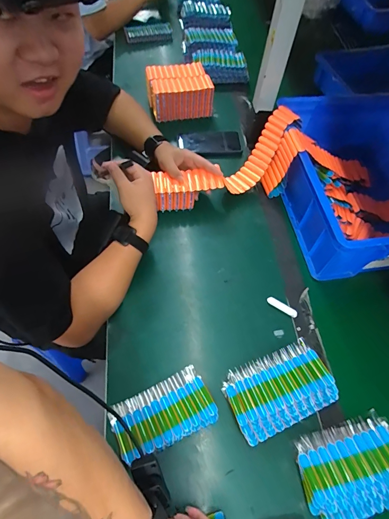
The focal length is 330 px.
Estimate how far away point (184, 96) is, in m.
0.852
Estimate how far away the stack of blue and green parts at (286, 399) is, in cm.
54.4
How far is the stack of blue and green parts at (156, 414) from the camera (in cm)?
52.6
